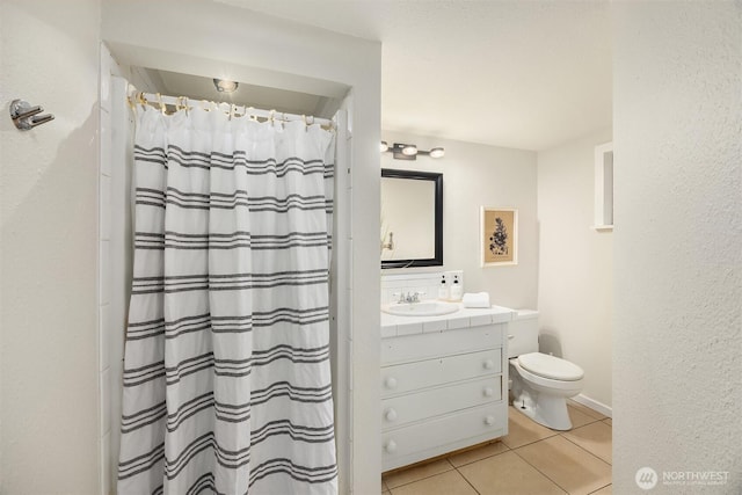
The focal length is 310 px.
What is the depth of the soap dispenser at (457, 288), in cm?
256.2
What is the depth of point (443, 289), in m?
2.58
